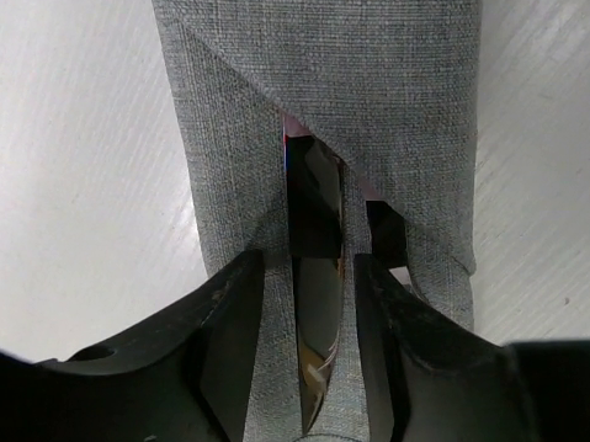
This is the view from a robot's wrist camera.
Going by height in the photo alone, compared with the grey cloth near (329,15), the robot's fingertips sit lower.
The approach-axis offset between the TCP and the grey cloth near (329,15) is 1.0 inches.
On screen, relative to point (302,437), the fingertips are higher.
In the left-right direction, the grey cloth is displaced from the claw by 0.3 inches right.
